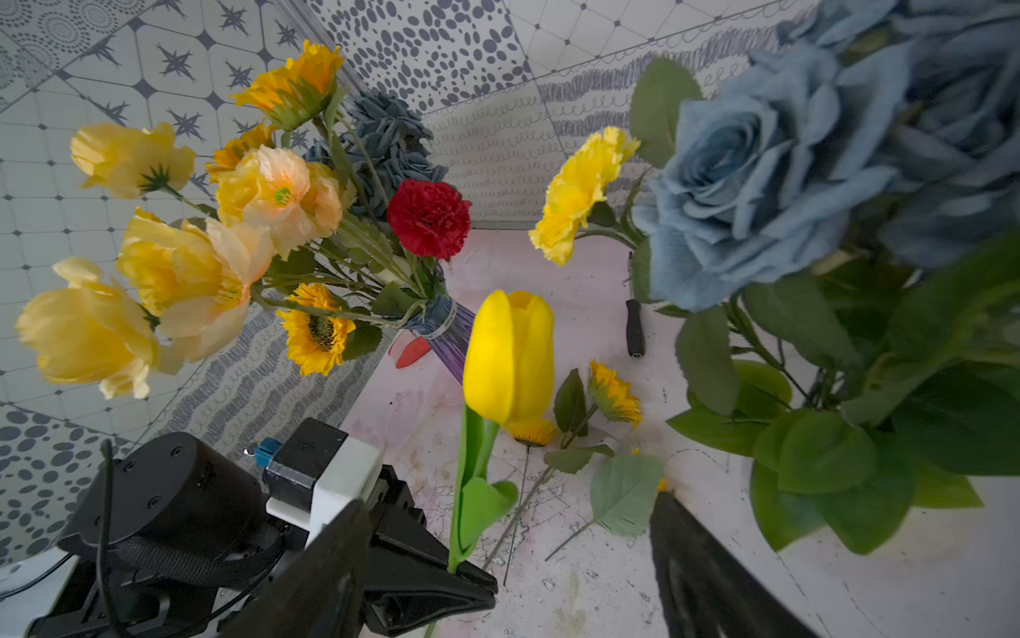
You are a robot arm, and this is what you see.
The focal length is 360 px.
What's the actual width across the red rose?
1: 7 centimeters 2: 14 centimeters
1
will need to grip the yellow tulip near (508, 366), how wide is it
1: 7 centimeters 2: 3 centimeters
2
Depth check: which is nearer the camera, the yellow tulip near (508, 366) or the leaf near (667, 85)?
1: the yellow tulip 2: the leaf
1
